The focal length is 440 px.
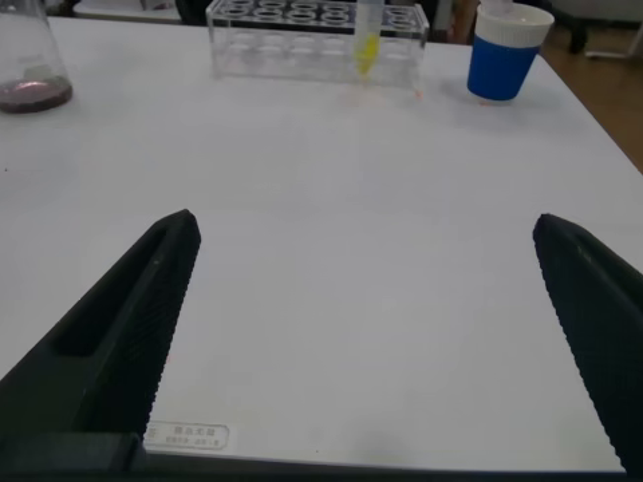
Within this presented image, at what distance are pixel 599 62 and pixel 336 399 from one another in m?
3.109

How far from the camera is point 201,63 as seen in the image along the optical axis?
542 mm

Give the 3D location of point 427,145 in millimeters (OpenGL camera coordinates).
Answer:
(104, 93, -422)

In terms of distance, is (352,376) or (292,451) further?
(352,376)

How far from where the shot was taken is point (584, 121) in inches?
18.49

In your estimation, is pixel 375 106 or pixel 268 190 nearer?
pixel 268 190

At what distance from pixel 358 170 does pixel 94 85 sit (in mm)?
323

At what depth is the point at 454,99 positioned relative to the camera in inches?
19.60

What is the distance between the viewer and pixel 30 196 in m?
0.344

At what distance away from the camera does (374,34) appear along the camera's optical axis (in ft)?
1.575

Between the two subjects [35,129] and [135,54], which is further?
[135,54]

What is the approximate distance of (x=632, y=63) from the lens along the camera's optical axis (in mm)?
2579

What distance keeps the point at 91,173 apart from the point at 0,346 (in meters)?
0.169

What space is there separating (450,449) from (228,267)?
17.5cm

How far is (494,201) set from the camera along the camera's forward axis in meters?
0.360

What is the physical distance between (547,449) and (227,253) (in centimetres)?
22.3

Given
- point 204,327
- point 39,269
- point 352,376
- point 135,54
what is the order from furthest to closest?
point 135,54 > point 39,269 > point 204,327 > point 352,376

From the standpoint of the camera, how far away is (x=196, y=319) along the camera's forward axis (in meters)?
0.263

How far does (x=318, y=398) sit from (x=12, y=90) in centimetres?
40.7

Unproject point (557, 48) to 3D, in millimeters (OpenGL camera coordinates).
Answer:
(1497, 1215, -2697)

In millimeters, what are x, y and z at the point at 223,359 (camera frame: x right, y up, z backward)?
(-55, -66, -244)

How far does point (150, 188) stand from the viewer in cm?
35.7

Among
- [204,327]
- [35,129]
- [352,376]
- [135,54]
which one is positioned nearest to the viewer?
[352,376]
